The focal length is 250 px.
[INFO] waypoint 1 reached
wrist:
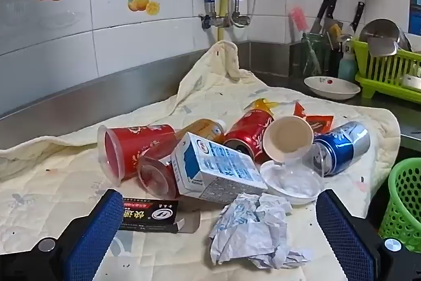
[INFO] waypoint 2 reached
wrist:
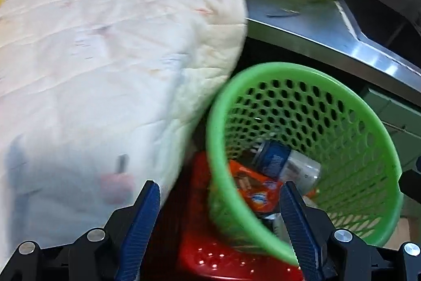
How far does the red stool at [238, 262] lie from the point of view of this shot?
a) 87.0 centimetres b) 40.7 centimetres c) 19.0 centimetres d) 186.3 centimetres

b

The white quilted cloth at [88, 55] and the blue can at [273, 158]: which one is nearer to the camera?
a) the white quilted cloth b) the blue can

a

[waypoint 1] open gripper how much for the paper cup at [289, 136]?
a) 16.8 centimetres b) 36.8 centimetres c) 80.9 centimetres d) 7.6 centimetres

d

